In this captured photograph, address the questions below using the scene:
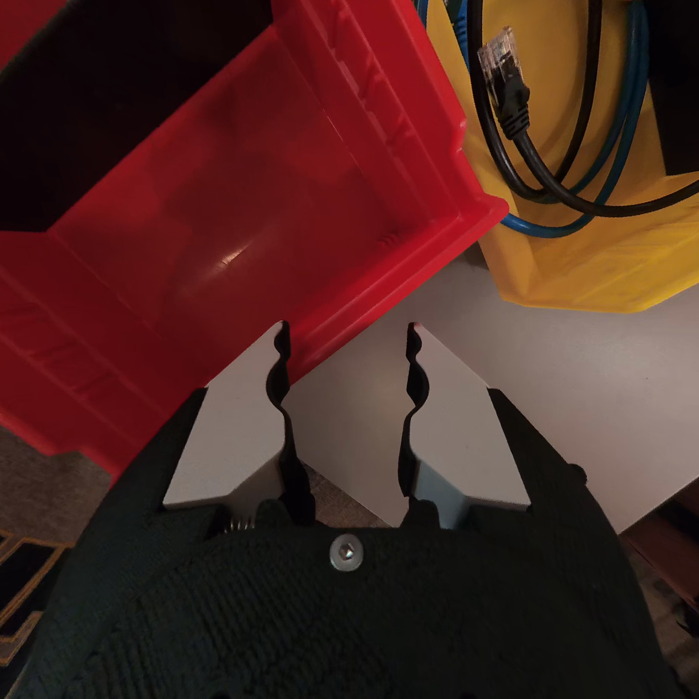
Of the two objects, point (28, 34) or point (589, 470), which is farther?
point (589, 470)

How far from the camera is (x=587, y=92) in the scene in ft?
0.591

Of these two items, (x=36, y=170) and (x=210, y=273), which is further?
(x=210, y=273)

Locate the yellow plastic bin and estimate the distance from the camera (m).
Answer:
[567,272], 0.173 m

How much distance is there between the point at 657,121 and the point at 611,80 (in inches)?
1.69

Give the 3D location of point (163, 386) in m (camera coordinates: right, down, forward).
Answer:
(-0.121, 0.024, 0.190)

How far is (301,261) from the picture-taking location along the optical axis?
206 millimetres

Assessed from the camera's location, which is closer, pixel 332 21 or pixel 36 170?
pixel 332 21

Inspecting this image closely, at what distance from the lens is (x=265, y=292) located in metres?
0.211

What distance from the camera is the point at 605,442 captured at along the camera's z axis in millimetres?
279

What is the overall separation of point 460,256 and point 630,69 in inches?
5.59

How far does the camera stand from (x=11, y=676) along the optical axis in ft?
0.516

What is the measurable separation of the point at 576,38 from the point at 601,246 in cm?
12.9

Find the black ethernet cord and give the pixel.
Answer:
(507, 95)

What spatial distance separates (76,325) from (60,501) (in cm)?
13.3

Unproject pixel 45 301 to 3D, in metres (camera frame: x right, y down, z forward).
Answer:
(-0.163, -0.025, 0.157)

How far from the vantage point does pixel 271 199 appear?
193 mm

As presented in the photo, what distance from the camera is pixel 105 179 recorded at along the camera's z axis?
0.591 feet

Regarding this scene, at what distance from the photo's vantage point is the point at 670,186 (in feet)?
0.666
